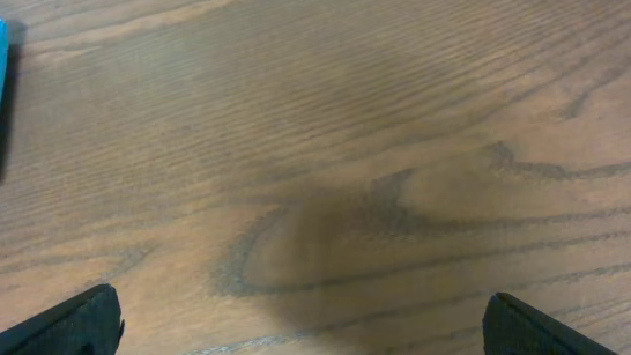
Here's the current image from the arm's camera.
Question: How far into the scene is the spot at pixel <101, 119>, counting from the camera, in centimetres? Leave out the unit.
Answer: 26.0

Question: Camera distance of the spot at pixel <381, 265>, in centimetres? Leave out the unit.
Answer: 20.1

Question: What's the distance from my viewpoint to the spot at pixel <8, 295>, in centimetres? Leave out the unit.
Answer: 21.2

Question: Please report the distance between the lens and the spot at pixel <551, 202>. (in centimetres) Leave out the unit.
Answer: 20.7

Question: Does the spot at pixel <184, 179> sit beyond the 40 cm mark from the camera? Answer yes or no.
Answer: No

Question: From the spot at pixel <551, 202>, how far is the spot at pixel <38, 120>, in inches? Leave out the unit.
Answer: 13.5

